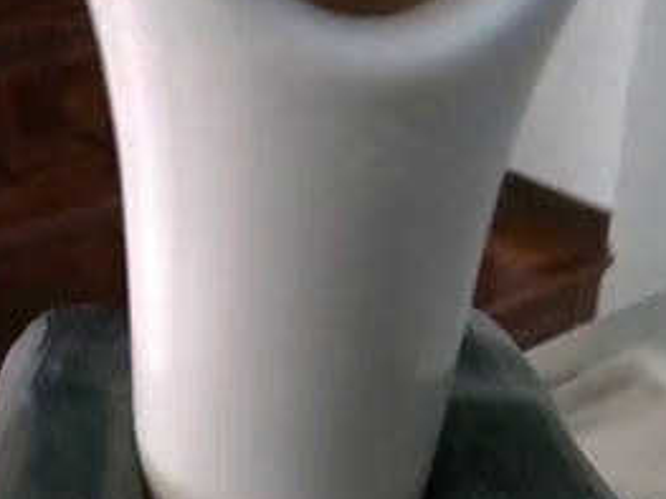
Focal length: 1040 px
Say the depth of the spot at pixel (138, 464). The depth is 6.7 centimetres.
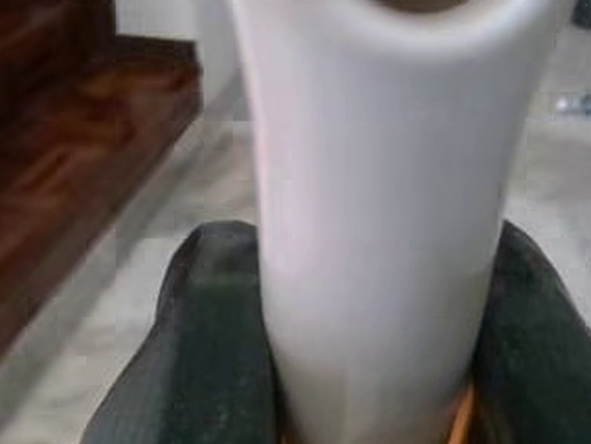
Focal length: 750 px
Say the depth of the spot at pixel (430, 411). The depth is 6.7 centimetres.
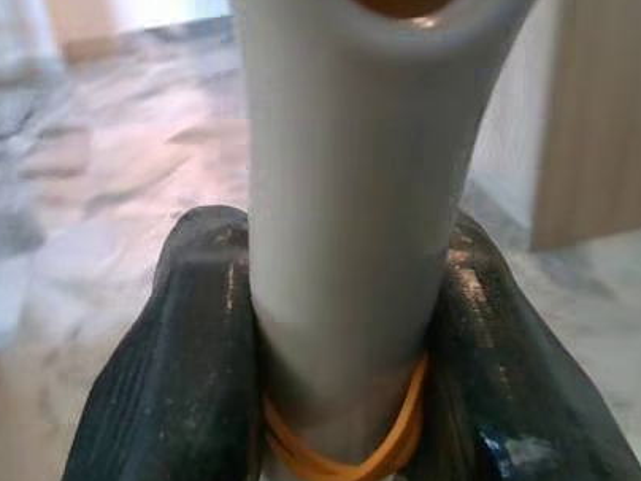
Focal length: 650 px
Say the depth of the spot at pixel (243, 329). The depth is 6.5 centimetres.
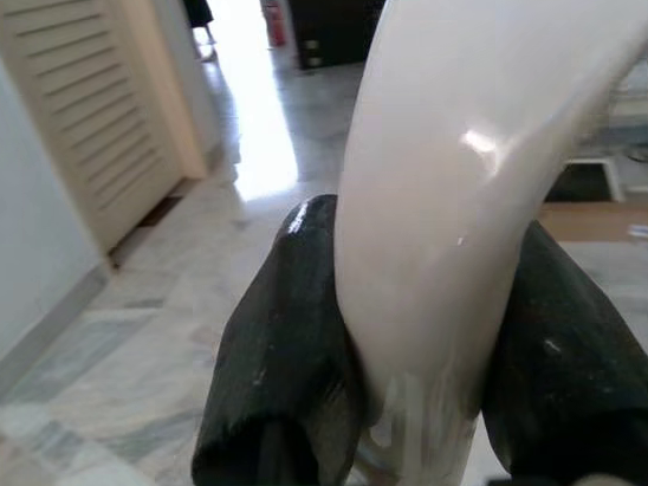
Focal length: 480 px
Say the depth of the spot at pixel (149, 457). The depth is 99.1 centimetres.
